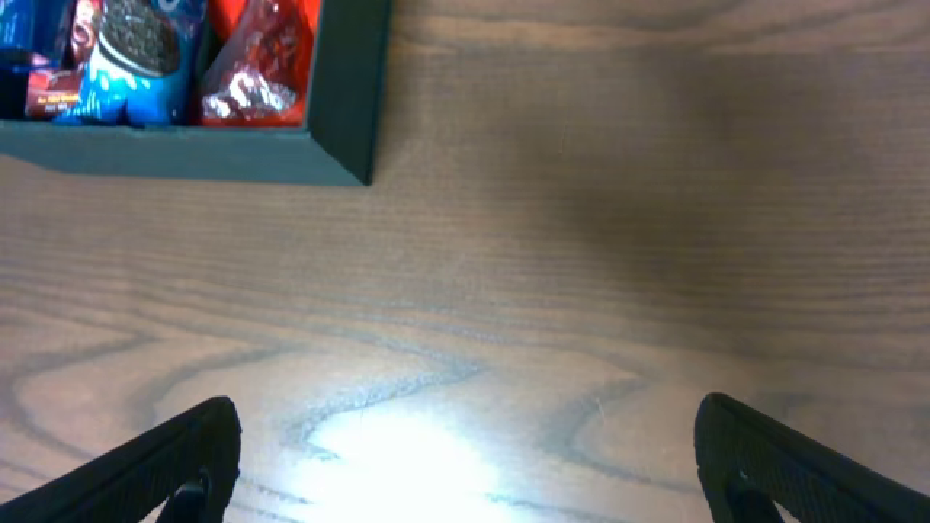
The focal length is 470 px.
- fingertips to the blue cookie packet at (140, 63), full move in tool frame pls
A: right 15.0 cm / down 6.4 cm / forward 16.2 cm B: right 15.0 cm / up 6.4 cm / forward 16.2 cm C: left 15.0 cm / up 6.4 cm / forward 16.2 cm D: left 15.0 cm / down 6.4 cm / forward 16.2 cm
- C
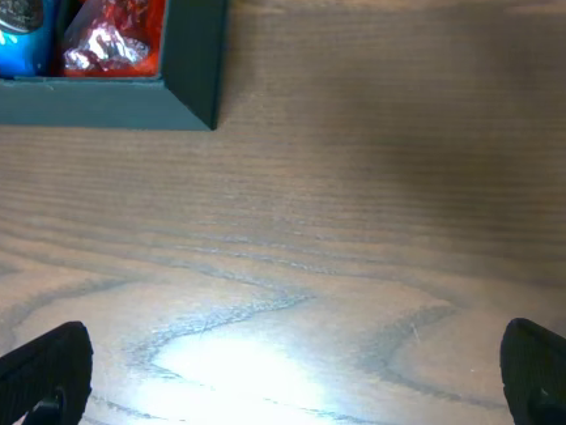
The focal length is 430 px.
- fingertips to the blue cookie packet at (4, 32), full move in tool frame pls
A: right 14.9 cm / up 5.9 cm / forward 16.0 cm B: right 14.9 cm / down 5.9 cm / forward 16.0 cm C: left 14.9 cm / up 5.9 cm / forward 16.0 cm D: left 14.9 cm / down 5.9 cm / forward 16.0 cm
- C
